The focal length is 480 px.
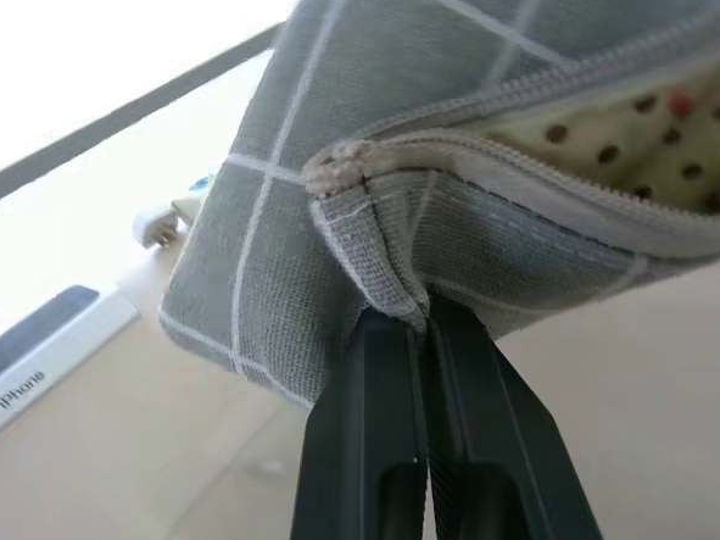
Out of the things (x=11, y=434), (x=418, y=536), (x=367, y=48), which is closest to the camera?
(x=418, y=536)

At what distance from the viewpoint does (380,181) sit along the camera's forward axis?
7.6 cm

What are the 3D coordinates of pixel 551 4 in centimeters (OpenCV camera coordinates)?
(3.1, -4.2, 7.6)

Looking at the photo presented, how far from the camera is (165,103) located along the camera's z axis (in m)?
0.726

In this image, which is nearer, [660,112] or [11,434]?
[660,112]

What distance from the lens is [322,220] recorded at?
7.9 centimetres

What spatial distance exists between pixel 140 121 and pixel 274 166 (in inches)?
28.33

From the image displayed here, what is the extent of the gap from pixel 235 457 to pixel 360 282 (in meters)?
0.159

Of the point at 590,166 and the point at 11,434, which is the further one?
the point at 11,434

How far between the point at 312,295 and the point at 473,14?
55mm

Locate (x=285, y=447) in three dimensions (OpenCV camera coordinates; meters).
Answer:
(-0.031, 0.075, 0.199)

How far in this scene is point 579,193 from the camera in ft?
0.234

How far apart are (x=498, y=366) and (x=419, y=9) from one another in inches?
2.34

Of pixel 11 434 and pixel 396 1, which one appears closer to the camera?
pixel 396 1

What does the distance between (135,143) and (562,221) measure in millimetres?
790

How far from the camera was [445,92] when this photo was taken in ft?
0.262

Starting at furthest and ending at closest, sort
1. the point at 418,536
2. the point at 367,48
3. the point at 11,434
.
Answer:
the point at 11,434, the point at 367,48, the point at 418,536

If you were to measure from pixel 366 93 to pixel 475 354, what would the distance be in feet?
0.157

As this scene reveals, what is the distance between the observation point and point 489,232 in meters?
0.080

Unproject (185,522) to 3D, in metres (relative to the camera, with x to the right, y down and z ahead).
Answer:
(-0.069, 0.101, 0.188)

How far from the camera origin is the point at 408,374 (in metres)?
0.066

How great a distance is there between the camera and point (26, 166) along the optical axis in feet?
2.016

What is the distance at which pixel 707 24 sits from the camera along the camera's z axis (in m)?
0.071
